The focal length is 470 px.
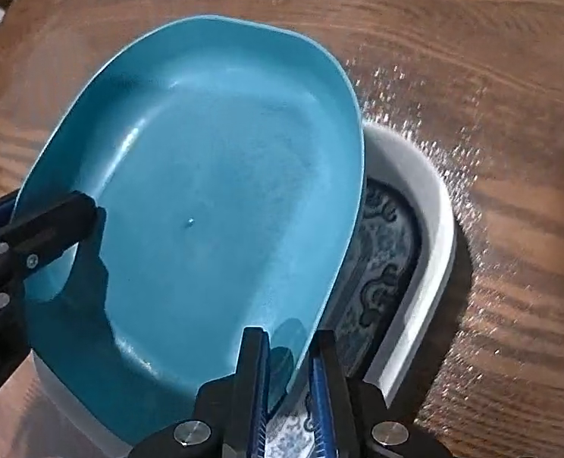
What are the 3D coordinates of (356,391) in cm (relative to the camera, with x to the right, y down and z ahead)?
(1.6, 3.5, 9.6)

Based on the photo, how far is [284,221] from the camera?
0.144 meters

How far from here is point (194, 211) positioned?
156 mm

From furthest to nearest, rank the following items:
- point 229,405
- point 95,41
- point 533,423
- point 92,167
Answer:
point 95,41 > point 92,167 > point 533,423 > point 229,405

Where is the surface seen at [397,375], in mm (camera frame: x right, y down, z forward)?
(32, 41, 124)

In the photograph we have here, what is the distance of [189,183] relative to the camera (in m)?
0.159

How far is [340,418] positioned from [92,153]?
5.44 inches

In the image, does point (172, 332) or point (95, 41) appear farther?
point (95, 41)

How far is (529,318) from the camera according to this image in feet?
0.457

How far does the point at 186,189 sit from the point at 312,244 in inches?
1.98

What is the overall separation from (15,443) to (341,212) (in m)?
0.203

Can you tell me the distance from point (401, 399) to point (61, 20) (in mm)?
351

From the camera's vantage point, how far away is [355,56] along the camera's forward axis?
199 millimetres

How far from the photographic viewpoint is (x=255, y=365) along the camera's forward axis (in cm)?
10.3

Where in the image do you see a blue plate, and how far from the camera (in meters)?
(208, 197), 0.155 meters

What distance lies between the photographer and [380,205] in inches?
6.33

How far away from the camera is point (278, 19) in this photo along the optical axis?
225 millimetres

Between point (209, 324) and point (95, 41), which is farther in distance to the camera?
point (95, 41)
